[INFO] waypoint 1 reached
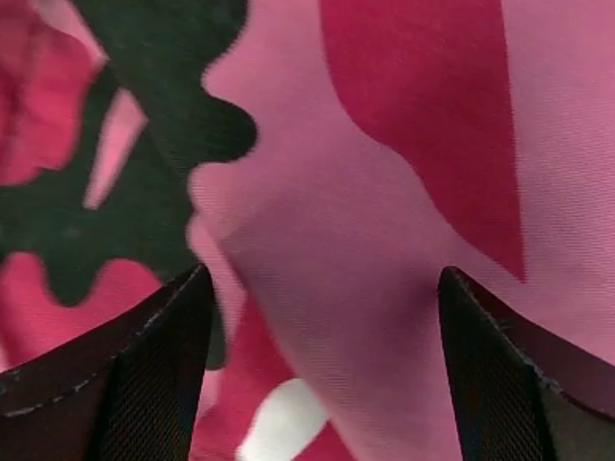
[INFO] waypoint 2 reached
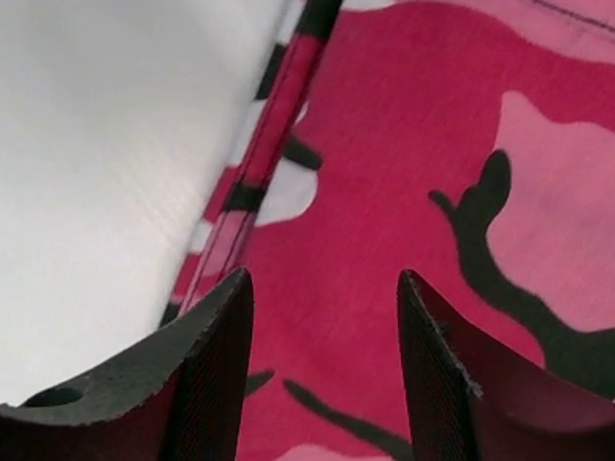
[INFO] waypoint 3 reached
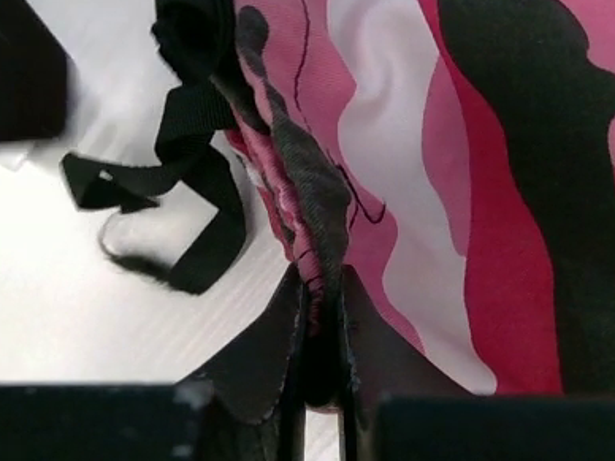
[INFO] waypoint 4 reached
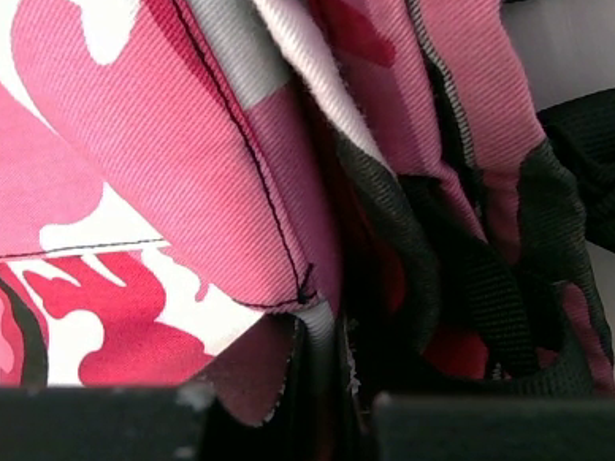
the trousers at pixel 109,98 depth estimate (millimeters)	105
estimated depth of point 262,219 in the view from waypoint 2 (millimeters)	200
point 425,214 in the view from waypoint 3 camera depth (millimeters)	182
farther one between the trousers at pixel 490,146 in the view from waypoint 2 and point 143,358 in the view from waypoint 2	trousers at pixel 490,146 in the view from waypoint 2
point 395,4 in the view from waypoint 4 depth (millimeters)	98
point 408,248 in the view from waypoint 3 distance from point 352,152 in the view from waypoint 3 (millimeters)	32
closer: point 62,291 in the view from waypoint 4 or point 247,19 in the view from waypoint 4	point 247,19 in the view from waypoint 4
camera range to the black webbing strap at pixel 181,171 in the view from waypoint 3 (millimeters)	188
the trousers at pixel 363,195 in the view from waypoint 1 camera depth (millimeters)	149
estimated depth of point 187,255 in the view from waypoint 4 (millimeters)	117
